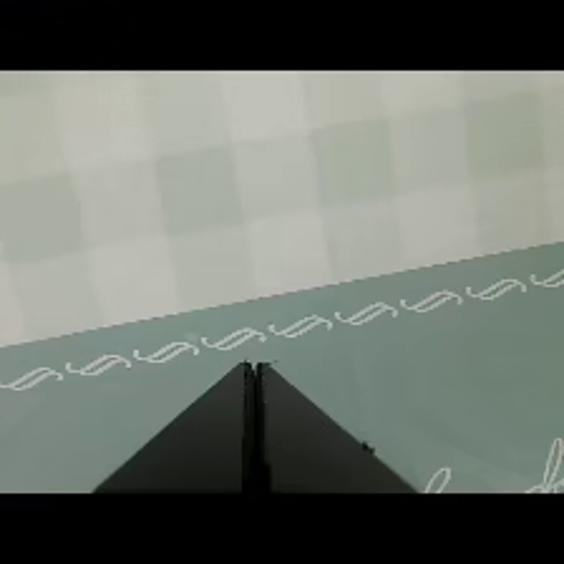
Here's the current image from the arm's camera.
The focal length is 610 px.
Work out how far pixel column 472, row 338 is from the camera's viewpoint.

Around 12.6 inches

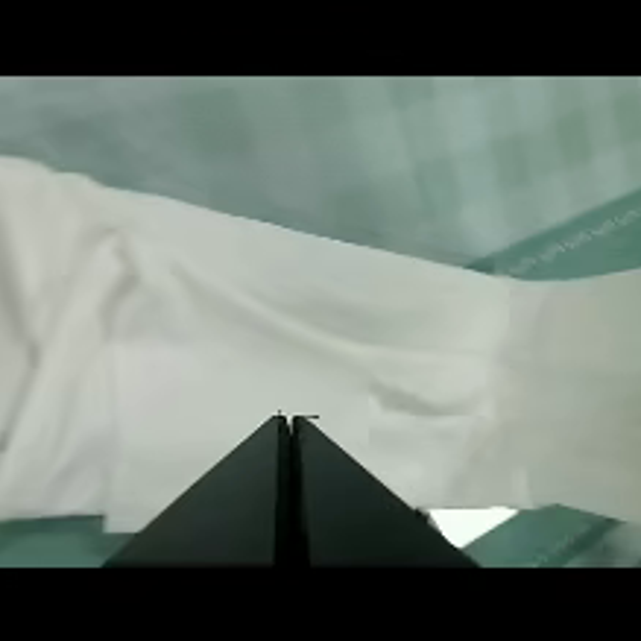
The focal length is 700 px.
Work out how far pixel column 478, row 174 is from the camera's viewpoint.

Around 20.8 inches

